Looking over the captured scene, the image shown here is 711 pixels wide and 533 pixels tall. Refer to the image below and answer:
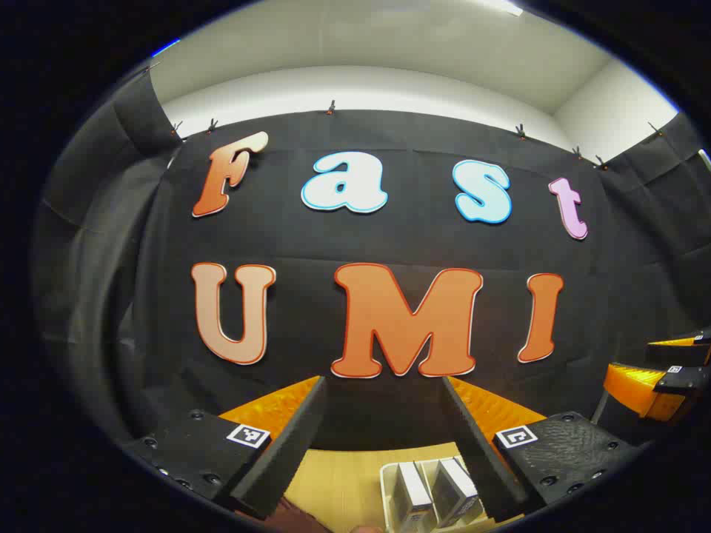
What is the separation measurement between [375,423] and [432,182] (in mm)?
789

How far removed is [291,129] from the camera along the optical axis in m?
0.63

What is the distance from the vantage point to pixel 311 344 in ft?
1.77

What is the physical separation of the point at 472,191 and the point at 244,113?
0.87m

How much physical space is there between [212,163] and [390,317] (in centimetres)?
78.4

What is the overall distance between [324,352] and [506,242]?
589mm

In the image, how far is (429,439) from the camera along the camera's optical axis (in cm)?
53.4

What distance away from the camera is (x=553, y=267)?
543mm

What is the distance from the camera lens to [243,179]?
615 millimetres

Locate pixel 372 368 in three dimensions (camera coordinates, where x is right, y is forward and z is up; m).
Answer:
(0.037, 0.522, -0.278)

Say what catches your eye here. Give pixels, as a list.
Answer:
- books (457,484)
- table (335,485)
- white bookshelf (387,485)

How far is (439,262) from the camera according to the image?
0.56m

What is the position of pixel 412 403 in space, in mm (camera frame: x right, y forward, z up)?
(146, 530, -425)

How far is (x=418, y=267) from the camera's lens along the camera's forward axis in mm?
554

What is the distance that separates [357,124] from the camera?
2.026 feet
